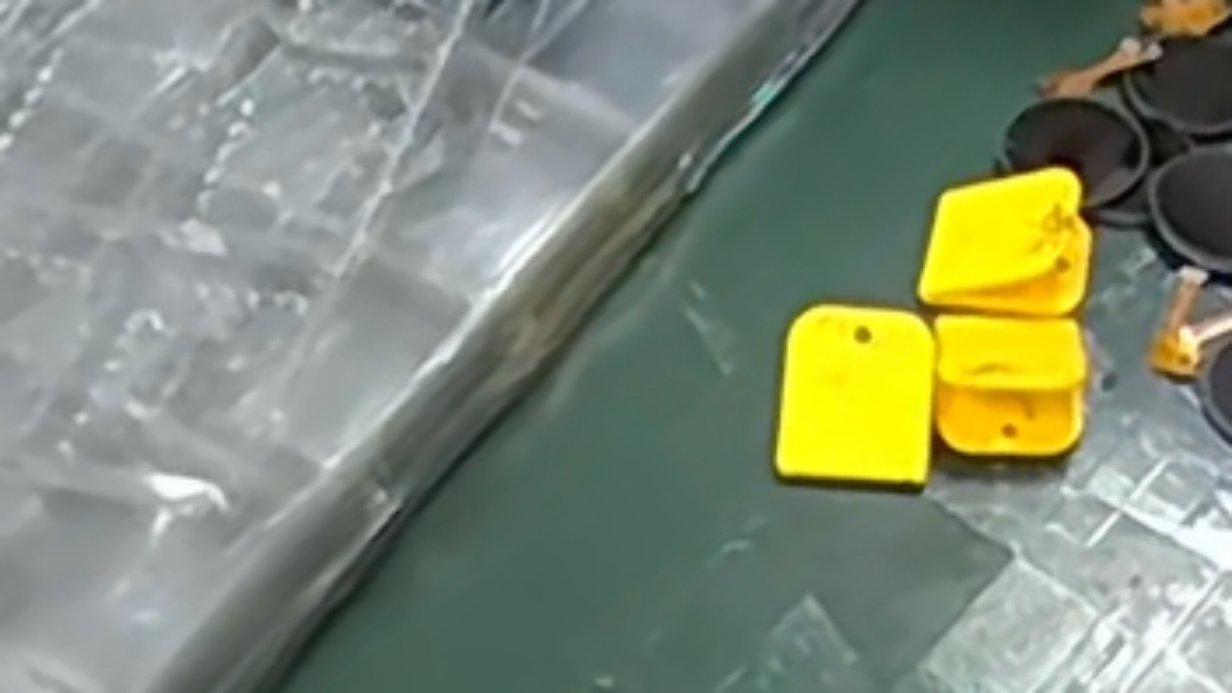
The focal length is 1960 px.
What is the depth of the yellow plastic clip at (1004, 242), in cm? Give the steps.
Opposite edges: (926, 242), (1092, 242)
Actual size ≈ 4.5 cm
Size in the image = 1092 - 926 = 166 px
Depth = focal length · actual size / size in the image = 1960 · 4.5 / 166 = 53.1 cm
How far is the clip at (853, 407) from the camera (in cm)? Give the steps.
Opposite edges: (853, 304), (853, 487)
Actual size ≈ 4.6 cm
Size in the image = 487 - 304 = 183 px
Depth = focal length · actual size / size in the image = 1960 · 4.6 / 183 = 49.3 cm
